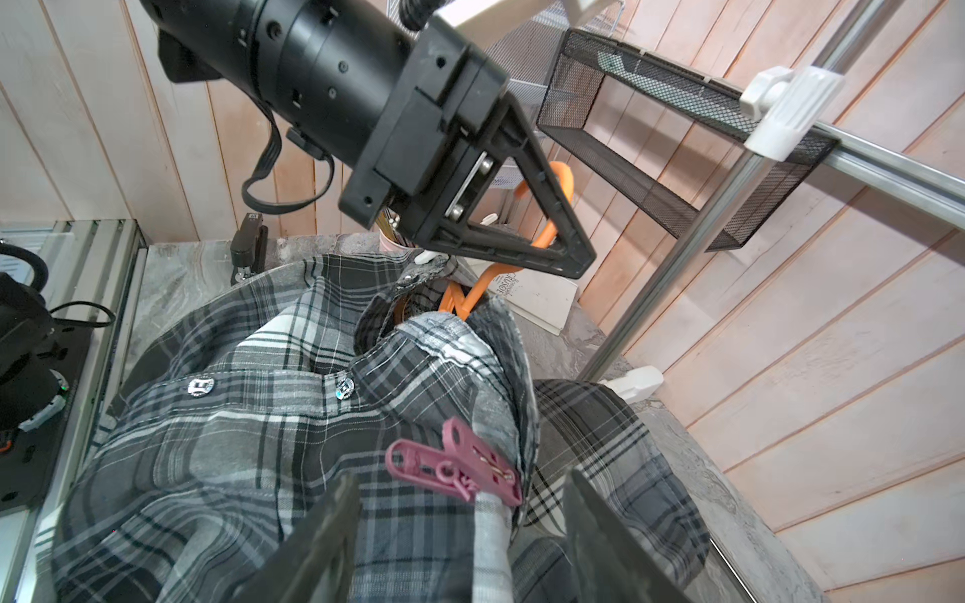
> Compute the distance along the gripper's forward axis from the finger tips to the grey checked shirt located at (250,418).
In the gripper's forward direction, the gap from the tips to the grey checked shirt located at (250,418) measures 72 millimeters.
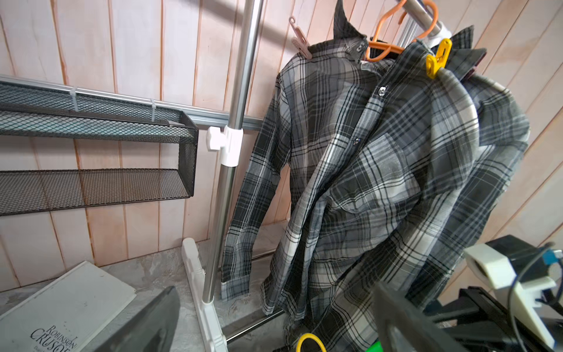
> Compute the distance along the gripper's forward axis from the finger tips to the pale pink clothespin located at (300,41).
In the gripper's forward direction, the gap from the tips to the pale pink clothespin located at (300,41) measures 385 millimeters.
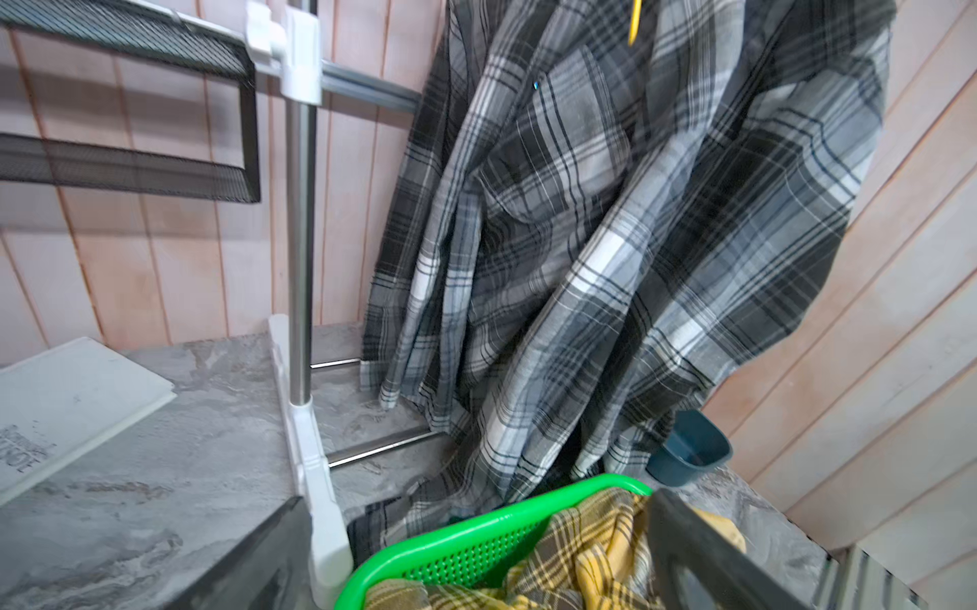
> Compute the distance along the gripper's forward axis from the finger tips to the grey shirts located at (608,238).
In the gripper's forward direction, the gap from the tips to the grey shirts located at (608,238) measures 190 millimeters.
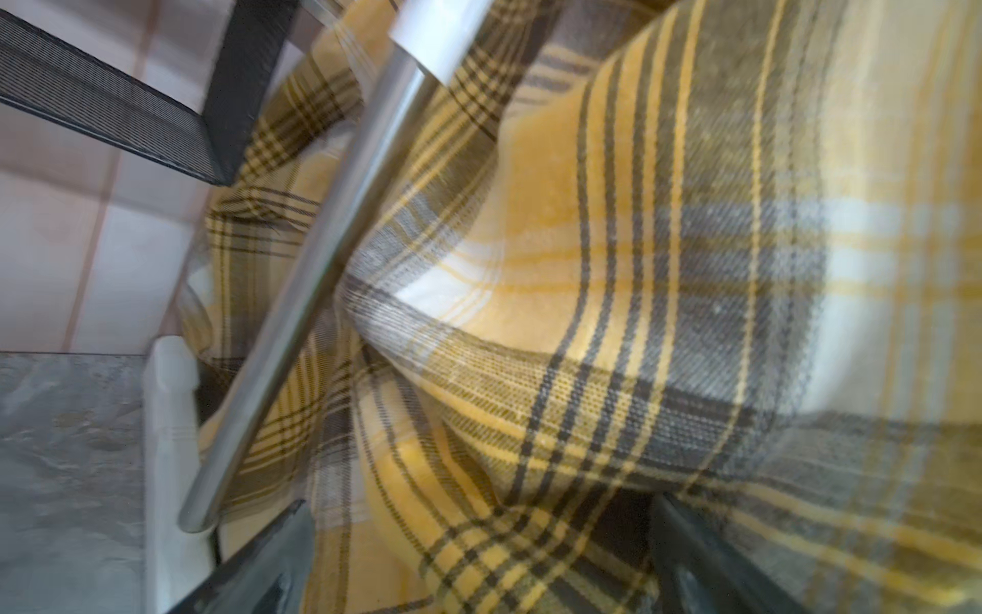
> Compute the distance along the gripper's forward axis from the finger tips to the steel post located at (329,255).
In the gripper's forward direction, the gap from the tips to the steel post located at (329,255) measures 96 millimeters.
